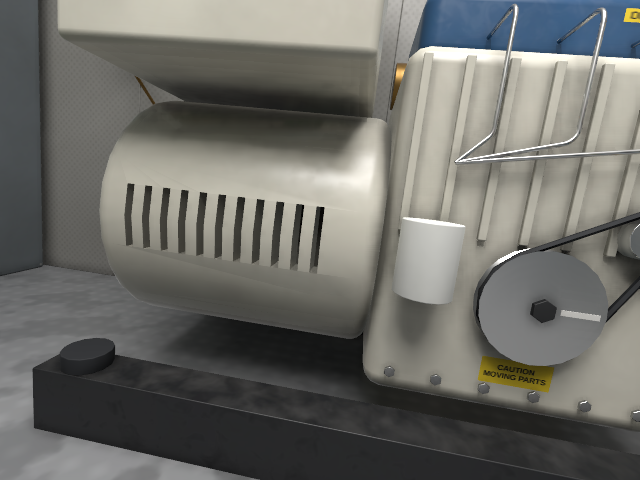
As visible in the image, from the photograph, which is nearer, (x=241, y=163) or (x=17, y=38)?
(x=241, y=163)

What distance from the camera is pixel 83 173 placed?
3.847 feet

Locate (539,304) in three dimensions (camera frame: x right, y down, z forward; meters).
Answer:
(0.288, 0.085, 0.430)

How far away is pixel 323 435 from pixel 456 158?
410 mm

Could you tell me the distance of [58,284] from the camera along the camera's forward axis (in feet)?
3.519

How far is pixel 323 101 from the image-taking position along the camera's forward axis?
0.589m

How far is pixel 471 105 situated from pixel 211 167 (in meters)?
0.382

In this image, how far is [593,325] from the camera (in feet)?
1.418

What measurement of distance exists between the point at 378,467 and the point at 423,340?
0.179 meters

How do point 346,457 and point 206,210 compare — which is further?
point 206,210

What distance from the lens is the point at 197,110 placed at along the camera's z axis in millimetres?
583

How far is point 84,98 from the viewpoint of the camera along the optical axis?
113.2cm

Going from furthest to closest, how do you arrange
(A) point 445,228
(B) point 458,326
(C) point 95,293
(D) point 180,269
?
(C) point 95,293 → (D) point 180,269 → (B) point 458,326 → (A) point 445,228

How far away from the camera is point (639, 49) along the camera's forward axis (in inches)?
18.67

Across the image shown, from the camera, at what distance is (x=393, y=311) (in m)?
0.496

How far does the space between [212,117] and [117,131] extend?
2.588 feet

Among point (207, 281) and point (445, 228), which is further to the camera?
point (207, 281)

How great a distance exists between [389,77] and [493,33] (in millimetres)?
545

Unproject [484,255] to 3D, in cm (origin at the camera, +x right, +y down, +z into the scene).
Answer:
(23.4, 2.2, 46.7)

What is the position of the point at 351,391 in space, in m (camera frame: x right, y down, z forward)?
(0.065, 0.314, 0.680)

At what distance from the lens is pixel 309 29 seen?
382 mm

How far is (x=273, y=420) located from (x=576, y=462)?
1.286 ft

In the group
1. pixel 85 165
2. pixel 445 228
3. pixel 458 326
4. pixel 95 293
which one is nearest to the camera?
pixel 445 228
